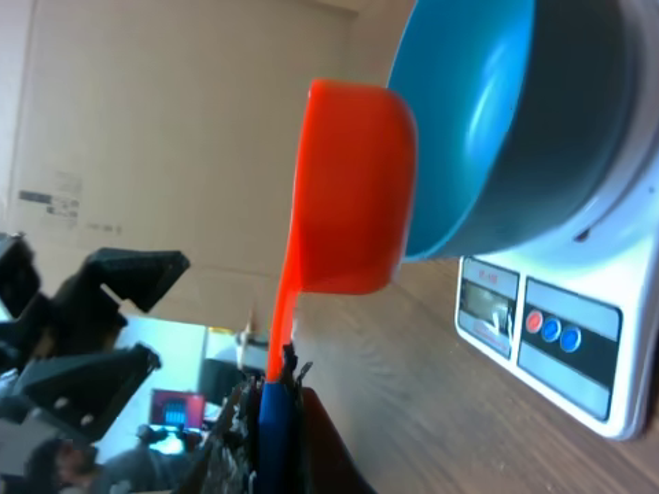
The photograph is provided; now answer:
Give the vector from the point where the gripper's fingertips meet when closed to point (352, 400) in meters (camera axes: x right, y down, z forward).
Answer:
(0.038, 0.173, 0.516)

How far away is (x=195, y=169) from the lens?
983mm

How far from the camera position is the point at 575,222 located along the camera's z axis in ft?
0.739

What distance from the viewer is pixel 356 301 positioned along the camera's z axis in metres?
0.650

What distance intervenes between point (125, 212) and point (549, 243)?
0.930 m

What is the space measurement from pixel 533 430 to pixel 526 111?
0.204 metres

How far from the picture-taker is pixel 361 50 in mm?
845

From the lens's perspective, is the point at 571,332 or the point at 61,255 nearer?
the point at 571,332

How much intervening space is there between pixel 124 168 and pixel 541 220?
36.52 inches

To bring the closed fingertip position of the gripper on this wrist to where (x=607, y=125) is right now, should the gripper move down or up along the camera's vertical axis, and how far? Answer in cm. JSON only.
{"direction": "up", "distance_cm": 8.3}

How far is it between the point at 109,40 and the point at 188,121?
221 mm

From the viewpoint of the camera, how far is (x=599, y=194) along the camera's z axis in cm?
21.1

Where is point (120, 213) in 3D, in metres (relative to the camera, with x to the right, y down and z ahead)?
(-0.474, -0.076, 0.968)

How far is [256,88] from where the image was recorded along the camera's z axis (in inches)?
38.06

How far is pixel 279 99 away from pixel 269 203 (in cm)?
23.7

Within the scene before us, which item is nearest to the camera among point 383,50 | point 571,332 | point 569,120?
point 569,120

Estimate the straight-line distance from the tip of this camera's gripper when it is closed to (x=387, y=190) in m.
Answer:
0.054

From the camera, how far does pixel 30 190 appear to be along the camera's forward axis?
907 mm

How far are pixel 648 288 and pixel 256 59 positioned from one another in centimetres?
90.6

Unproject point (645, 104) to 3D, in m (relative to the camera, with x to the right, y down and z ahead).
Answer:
(0.129, -0.059, 0.194)

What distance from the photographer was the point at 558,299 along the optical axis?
25.0 cm

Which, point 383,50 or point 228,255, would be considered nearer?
point 383,50

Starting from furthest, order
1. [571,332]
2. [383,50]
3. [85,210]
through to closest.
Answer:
[85,210] → [383,50] → [571,332]

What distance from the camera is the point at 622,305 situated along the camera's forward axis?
0.696 feet

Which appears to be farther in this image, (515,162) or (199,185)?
(199,185)

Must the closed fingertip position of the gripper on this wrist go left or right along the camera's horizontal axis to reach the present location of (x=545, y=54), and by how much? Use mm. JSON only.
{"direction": "right", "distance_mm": 85}

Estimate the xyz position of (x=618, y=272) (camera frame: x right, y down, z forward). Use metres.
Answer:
(0.131, 0.012, 0.215)
